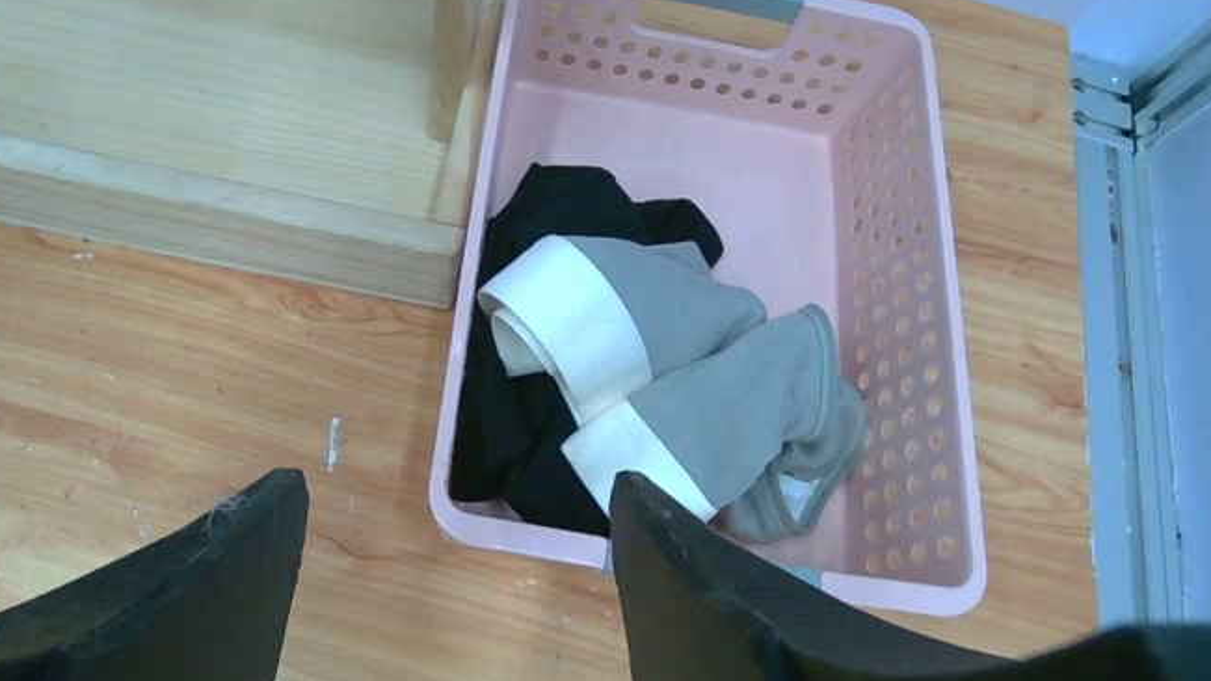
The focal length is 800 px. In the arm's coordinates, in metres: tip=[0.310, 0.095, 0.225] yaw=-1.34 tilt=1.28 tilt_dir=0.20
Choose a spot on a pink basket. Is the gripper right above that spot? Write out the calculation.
Pink basket: pixel (789, 131)
Going straight down, the gripper lands at: (418, 627)
Gap right in the image: about 0.202 m
Gap up in the image: about 0.280 m
Image right, in the arm's axes = (cos(yaw), sin(yaw)) = (cos(-1.34), sin(-1.34)) = (0.229, -0.973)
Image up, in the arm's axes = (-sin(yaw), cos(yaw)) = (0.973, 0.229)
Move = gap right * image right + gap up * image up = 0.202 * (0.229, -0.973) + 0.280 * (0.973, 0.229) = (0.319, -0.132) m
Target = tip + move = (0.310, 0.095) + (0.319, -0.132) = (0.629, -0.037) m
Distance to move = sqrt(0.319^2 + (-0.132)^2) = 0.345 m
Lined up (within 0.02 m)? 0.345 >= 0.02, so no
